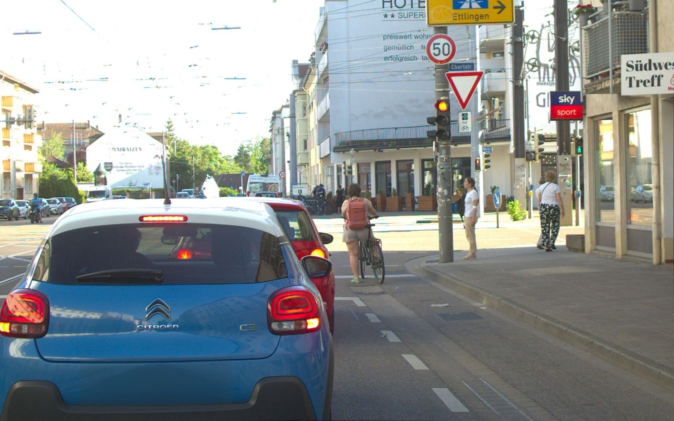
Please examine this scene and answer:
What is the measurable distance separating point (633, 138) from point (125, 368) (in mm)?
16750

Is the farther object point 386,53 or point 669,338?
point 386,53

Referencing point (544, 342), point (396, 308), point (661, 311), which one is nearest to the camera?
point (544, 342)

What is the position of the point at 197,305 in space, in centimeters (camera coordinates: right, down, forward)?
(-64, 46, 564)

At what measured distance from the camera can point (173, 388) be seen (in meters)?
5.53

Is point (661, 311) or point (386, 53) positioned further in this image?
point (386, 53)

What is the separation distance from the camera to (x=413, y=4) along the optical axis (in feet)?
243

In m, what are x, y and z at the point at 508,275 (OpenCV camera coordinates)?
(2.72, 1.08, 18.91)

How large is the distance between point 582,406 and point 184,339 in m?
3.88

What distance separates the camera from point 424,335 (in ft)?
43.0

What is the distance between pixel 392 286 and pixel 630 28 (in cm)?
558

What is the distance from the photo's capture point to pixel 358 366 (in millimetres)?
10578

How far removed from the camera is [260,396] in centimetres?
560

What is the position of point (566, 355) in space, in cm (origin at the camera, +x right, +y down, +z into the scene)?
(212, 136, 1103)

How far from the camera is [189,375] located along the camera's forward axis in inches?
217

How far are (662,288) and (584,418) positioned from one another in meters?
7.85

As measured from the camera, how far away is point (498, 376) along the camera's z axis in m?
10.1

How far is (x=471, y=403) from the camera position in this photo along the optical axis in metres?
8.78

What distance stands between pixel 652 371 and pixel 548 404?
1.20 metres

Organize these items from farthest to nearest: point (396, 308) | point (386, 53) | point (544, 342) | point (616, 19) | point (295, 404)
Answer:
point (386, 53), point (616, 19), point (396, 308), point (544, 342), point (295, 404)

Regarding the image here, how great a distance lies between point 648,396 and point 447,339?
4043mm

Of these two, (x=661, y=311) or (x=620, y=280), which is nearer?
(x=661, y=311)

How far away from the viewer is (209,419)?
18.0 feet
